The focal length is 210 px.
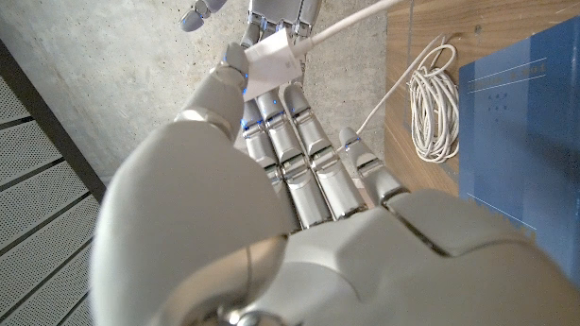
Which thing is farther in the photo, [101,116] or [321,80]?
[101,116]

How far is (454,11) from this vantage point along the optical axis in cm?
34.8

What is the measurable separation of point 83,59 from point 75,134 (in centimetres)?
39.6

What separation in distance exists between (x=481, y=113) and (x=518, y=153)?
71mm

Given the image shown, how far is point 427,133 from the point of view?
15.08 inches

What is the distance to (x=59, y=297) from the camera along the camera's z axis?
3.148 ft

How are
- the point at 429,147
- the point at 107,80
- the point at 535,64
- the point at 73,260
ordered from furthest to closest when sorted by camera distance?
the point at 73,260 > the point at 107,80 > the point at 429,147 > the point at 535,64

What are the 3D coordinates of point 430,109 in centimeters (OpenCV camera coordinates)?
(24.0, -8.4, 36.3)

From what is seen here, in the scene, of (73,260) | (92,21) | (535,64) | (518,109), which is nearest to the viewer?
(535,64)

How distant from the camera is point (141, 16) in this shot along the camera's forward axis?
0.778 metres

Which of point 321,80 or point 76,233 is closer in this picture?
point 321,80

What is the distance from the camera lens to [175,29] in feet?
2.579

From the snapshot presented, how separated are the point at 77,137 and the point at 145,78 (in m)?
0.548

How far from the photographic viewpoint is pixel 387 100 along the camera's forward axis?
0.772m

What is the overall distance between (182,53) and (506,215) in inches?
38.72

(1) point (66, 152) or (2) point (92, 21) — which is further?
(1) point (66, 152)

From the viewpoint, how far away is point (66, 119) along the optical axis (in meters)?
1.024

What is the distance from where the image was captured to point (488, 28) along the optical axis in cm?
27.8

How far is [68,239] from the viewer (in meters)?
1.013

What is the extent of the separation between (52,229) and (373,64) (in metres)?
1.541

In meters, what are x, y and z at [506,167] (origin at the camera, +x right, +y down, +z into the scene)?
(0.245, 0.005, 0.237)

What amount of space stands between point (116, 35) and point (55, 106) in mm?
520

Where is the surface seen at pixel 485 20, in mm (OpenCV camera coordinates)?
(259, -174, 285)
